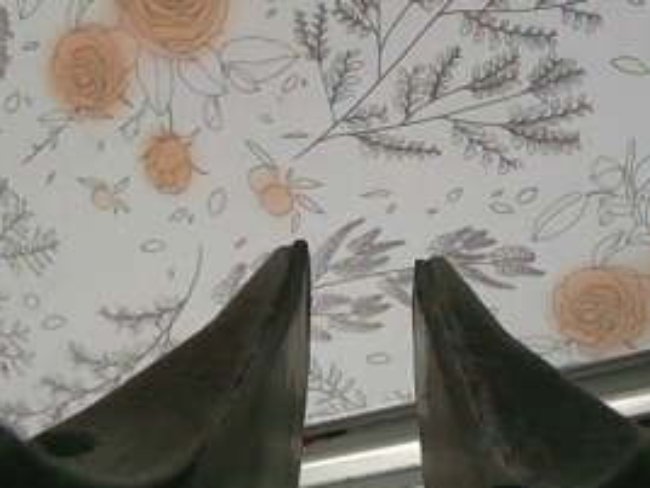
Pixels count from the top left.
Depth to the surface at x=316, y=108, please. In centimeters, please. 28.5 centimeters
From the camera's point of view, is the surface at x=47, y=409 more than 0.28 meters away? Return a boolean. true
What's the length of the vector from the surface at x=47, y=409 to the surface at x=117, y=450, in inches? 12.3 inches
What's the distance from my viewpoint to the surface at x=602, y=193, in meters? 0.266 meters
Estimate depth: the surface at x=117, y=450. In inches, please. 3.0 inches
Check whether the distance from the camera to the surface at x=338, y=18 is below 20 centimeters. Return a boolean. false
